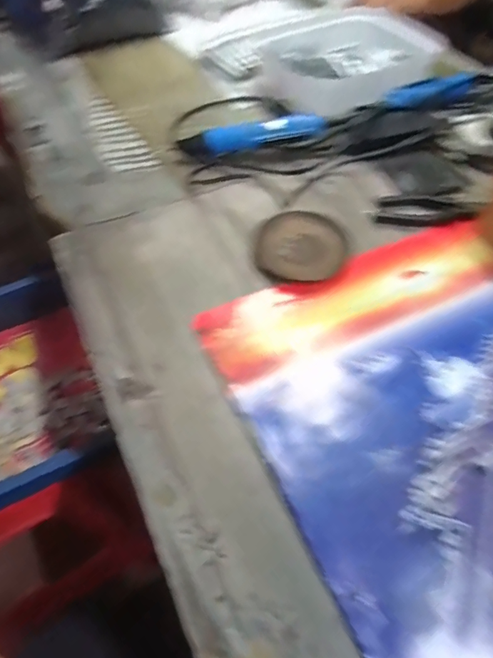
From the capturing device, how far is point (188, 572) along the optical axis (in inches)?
12.64

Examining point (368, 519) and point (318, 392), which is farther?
point (318, 392)

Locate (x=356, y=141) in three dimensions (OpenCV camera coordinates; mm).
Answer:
(160, -271, 627)

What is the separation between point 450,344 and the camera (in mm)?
448

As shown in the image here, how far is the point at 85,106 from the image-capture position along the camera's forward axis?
0.714 meters

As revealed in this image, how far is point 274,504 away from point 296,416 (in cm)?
8.1

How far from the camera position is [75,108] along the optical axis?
71.2cm

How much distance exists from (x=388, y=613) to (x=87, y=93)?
2.787ft

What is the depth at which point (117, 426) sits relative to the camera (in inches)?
15.27

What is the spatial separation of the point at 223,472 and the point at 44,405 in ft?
1.090

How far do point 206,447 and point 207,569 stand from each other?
0.092 m

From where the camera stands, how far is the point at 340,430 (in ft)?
1.286

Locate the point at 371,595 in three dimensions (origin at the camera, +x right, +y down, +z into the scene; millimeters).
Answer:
(92, 194, 316)

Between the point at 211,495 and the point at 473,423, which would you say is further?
the point at 473,423

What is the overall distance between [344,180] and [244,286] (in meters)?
0.245

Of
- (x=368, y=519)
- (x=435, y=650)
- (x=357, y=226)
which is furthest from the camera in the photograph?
(x=357, y=226)

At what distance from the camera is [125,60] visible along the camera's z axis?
84.1cm

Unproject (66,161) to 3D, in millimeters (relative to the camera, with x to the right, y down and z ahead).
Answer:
(-261, -242, 627)

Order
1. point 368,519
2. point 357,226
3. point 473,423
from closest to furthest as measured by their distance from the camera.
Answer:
point 368,519, point 473,423, point 357,226

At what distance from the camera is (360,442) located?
38.6 centimetres

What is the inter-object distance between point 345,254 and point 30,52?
30.44 inches

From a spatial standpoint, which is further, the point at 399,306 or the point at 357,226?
the point at 357,226

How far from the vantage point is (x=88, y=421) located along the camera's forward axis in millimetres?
568
